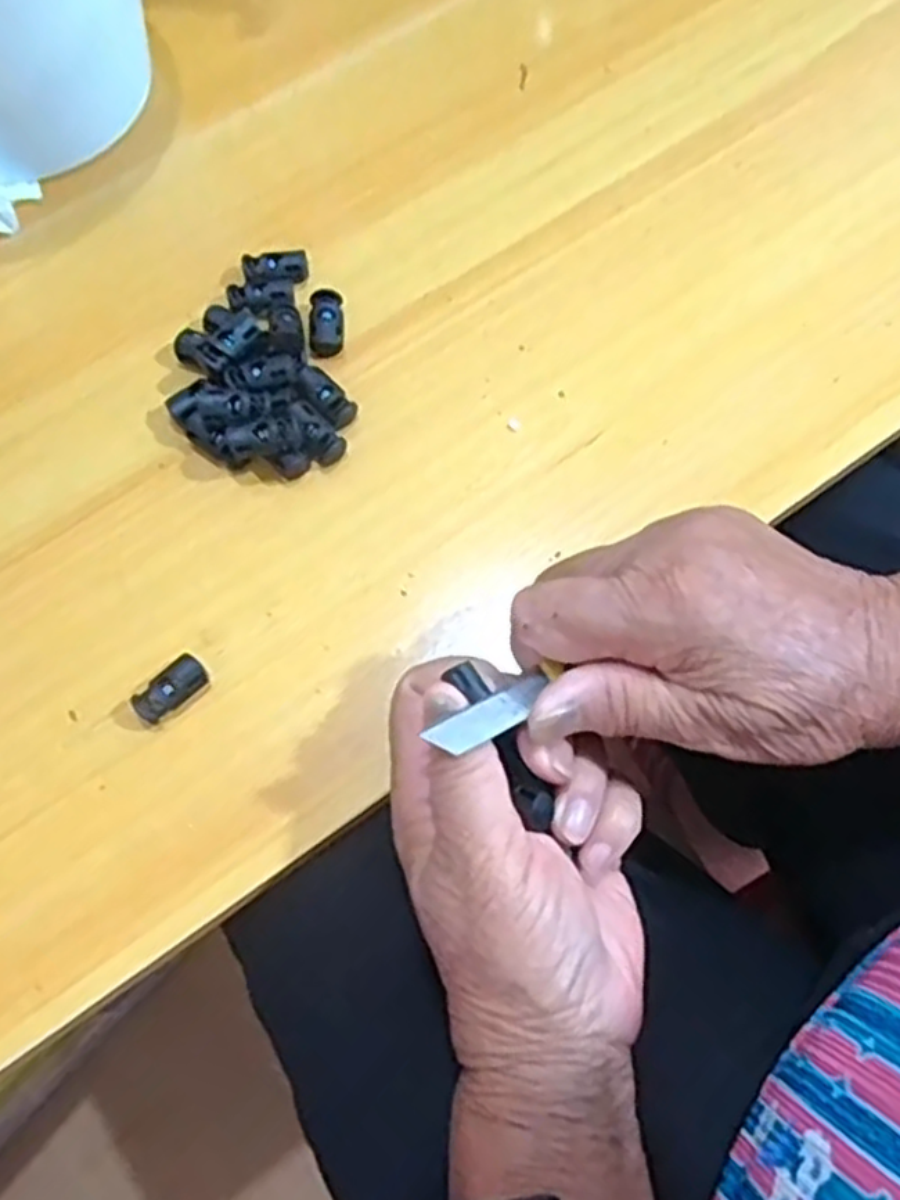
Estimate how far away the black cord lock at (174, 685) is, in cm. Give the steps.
Edges: (136, 717), (202, 663)
Real span ≈ 3.0 cm
Apparent span = sqrt((202 - 136)^2 + (717 - 663)^2) = 85 px
Focal length ≈ 920 px
Distance from the camera = focal length * real span / apparent span = 920 * 3.0 / 85 = 32.5 cm
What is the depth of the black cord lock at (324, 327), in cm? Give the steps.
Edges: (325, 288), (325, 359)
Real span ≈ 2.9 cm
Apparent span = 359 - 288 = 71 px
Distance from the camera = focal length * real span / apparent span = 920 * 2.9 / 71 = 37.6 cm
